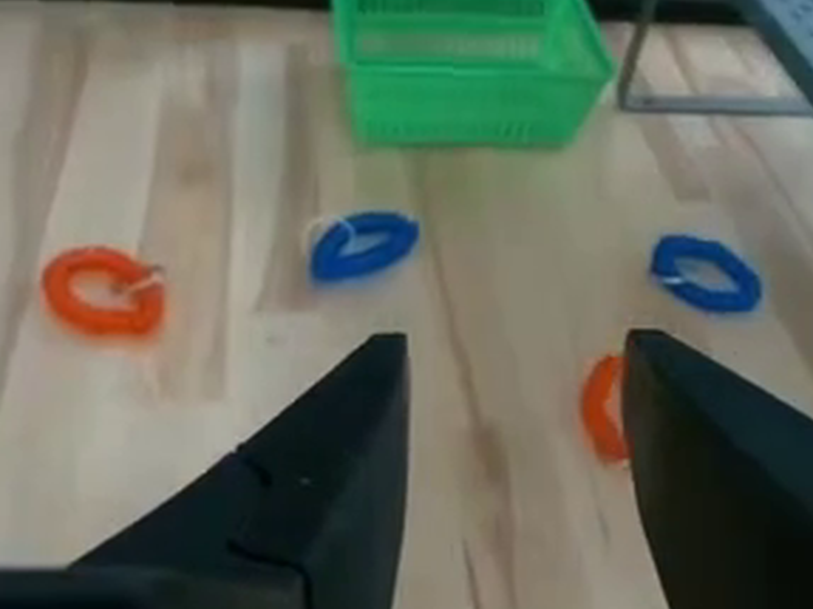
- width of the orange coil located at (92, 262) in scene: 2.0 inches.
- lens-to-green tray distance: 23.3 inches.
